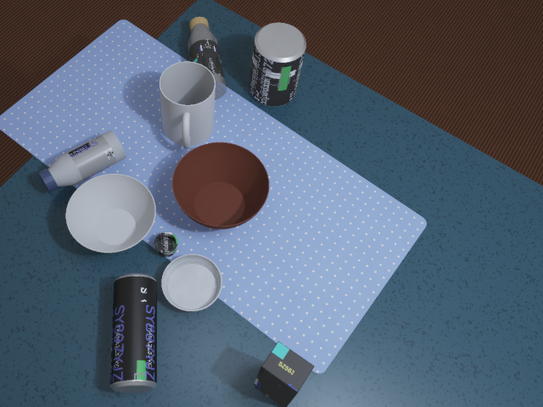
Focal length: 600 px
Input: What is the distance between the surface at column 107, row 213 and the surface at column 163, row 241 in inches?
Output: 3
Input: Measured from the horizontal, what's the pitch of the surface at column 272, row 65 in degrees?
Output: 90
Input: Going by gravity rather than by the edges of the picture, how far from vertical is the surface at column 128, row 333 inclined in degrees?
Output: 80
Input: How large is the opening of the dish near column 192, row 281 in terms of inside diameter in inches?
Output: 3
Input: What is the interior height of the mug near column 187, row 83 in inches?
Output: 4
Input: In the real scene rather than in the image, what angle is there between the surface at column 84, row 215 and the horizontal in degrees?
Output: 54
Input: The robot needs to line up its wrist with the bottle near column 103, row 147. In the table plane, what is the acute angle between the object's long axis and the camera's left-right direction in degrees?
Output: 37
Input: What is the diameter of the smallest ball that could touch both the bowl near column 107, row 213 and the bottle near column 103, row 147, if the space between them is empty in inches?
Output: 1
